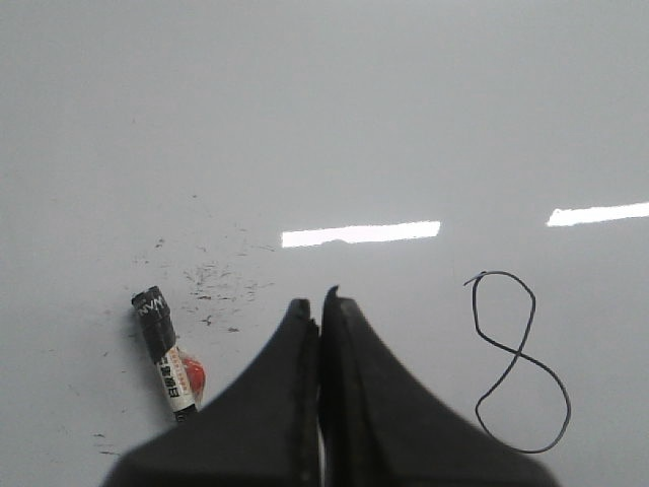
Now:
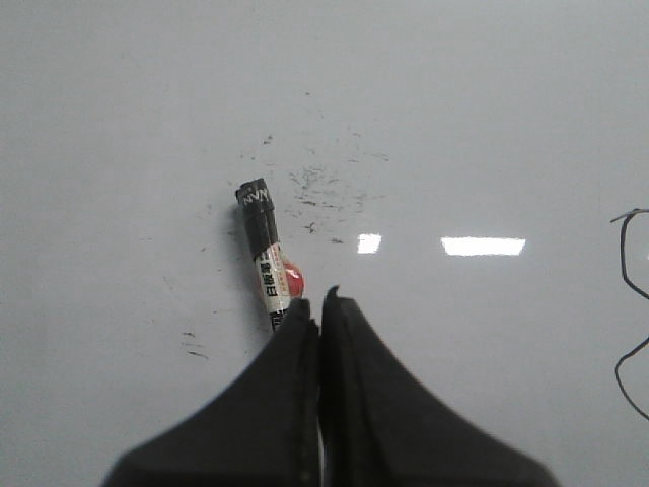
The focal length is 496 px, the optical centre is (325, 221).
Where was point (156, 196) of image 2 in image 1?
[54, 308]
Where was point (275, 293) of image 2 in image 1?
[177, 394]
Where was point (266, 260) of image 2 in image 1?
[165, 364]
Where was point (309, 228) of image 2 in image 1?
[207, 321]
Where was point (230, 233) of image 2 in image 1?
[131, 336]
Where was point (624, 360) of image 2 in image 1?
[482, 400]
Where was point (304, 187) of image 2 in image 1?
[199, 283]
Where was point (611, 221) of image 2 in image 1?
[464, 284]
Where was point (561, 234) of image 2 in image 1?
[425, 300]
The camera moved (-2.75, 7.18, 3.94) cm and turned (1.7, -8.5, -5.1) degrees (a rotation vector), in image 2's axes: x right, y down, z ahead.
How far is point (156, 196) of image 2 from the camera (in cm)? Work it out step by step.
Match in image 1: (54, 308)
Lens distortion: small
Without the rotation = (54, 308) rotated by (-1.7, 8.5, 5.1) degrees = (135, 297)
Shift in y = 297 − 196 = 101 px
Pixels from centre = 297 − 221 = 76 px
Depth = (focal length × move down − pixels from centre × move ahead) ÷ shift = (496 × 7.18 − 76 × 3.94) ÷ 101 = (3561.28 − 299.44) ÷ 101 = 3261.84 ÷ 101 = 32.3 cm
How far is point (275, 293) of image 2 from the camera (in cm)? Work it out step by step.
Match in image 1: (177, 394)
Lens distortion: small
Without the rotation = (177, 394) rotated by (-1.7, 8.5, 5.1) degrees = (238, 394)
Shift in y = 394 − 293 = 101 px
Pixels from centre = 394 − 221 = 173 px
Depth = (focal length × move down − pixels from centre × move ahead) ÷ shift = (496 × 7.18 − 173 × 3.94) ÷ 101 = (3561.28 − 681.62) ÷ 101 = 2879.66 ÷ 101 = 28.5 cm
